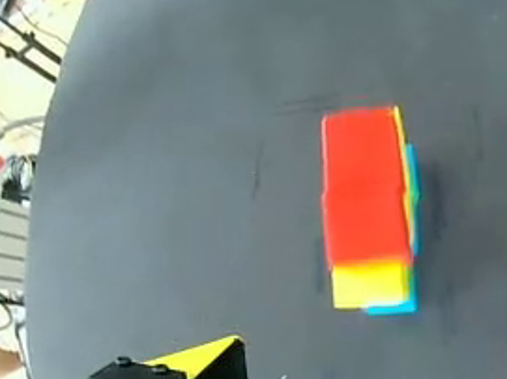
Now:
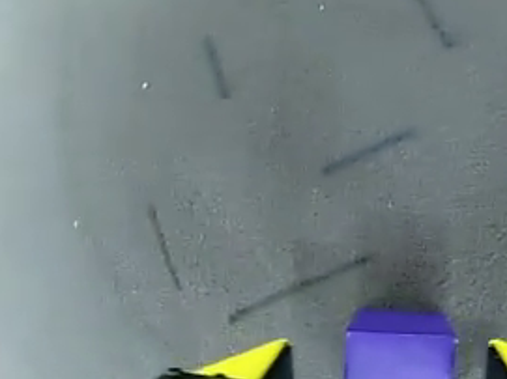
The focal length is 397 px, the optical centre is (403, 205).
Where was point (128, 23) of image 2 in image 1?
[275, 323]
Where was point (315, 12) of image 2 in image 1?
out of view
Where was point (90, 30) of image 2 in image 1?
[243, 303]
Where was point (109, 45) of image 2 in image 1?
[259, 330]
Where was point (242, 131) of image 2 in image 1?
out of view
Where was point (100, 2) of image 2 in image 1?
[251, 282]
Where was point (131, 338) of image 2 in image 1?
out of view
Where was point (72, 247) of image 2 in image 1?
out of view
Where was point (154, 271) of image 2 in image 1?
out of view
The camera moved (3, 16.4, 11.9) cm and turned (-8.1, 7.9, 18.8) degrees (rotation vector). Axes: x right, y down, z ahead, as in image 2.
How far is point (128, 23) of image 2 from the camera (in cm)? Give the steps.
Same point in image 1: (275, 323)
Lens distortion: too large to triangulate
Estimated depth ≈ 13.8 cm
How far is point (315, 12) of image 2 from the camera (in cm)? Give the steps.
Same point in image 1: out of view, so can't triangulate
Estimated depth ≈ 13.8 cm
